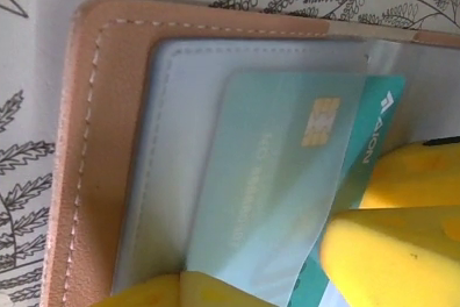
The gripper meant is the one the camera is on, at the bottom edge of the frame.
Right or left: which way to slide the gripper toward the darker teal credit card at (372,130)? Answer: right
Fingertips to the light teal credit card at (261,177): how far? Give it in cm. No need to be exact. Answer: 3
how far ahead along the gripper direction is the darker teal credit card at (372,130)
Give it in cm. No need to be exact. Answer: 4
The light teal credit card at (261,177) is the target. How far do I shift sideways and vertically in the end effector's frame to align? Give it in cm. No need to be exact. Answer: right by 2, up by 2
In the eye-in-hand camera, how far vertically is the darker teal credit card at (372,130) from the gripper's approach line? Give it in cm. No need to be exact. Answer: up by 2
